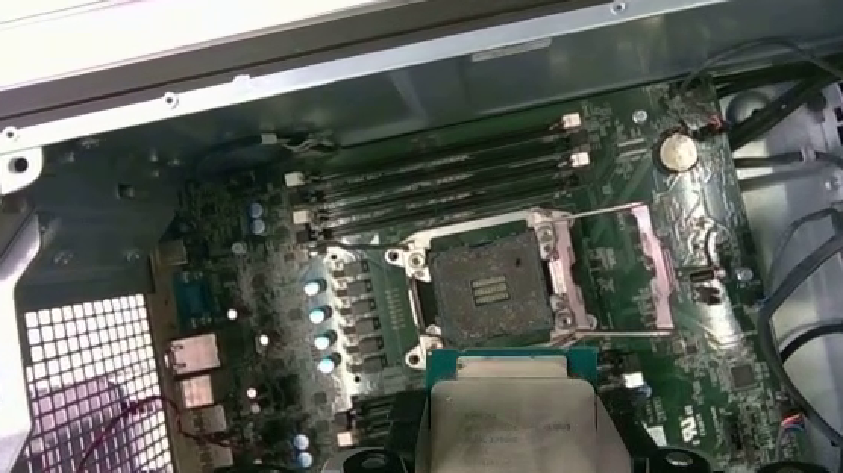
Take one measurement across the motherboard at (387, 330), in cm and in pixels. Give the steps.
Actual span: about 30.2 cm
Edge pixels: (173, 364), (758, 273)
Span in the image = sqrt((758 - 173)^2 + (364 - 273)^2) = 592 px
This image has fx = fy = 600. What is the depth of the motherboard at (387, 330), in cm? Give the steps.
Distance from the camera = focal length * actual span / span in the image = 600 * 30.2 / 592 = 30.6 cm
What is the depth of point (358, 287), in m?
0.32
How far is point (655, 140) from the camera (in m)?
0.33
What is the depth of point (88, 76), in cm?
18.2
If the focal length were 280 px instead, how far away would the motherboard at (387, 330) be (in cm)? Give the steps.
Distance from the camera = focal length * actual span / span in the image = 280 * 30.2 / 592 = 14.3 cm
